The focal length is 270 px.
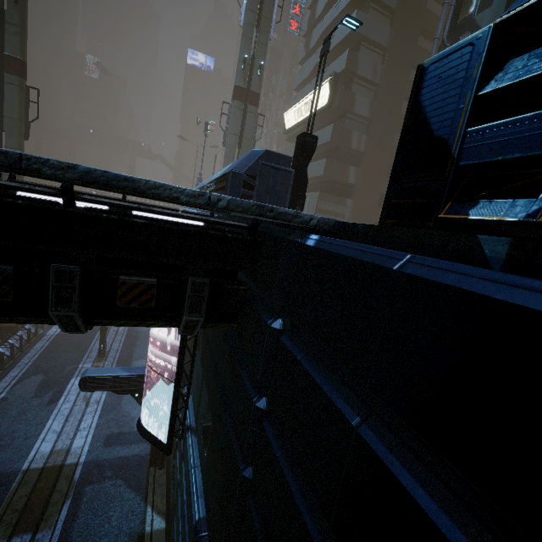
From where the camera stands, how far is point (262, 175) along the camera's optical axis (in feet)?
27.1

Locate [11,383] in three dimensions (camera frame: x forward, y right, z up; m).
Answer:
(16.14, -15.46, -6.68)

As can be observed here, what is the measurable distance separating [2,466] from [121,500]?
5.42 metres

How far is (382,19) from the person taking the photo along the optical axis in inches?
950

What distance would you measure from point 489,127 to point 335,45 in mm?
31607

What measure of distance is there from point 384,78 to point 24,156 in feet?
102

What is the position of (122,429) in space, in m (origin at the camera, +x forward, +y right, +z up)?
(14.34, -7.86, -8.40)

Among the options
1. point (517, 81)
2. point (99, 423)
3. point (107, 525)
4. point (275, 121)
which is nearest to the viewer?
point (517, 81)

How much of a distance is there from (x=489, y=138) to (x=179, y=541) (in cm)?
970

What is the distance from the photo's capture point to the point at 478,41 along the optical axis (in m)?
1.58

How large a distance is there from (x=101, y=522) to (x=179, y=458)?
17.9 ft

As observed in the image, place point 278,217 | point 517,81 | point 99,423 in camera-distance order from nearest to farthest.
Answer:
point 517,81 → point 278,217 → point 99,423

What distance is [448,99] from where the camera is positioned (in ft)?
5.65

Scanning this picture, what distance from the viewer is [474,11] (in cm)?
1272

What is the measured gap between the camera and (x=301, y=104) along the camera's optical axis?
2928 cm

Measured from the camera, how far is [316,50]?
3033 centimetres

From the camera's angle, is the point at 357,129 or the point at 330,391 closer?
the point at 330,391

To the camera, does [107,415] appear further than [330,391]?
Yes

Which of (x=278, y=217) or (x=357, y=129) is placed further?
(x=357, y=129)

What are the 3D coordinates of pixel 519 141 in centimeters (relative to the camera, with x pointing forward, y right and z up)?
(135, 124, 65)

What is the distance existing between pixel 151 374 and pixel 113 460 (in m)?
5.13

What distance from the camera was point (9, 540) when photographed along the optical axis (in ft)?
30.1

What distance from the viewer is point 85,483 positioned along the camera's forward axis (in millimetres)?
11398
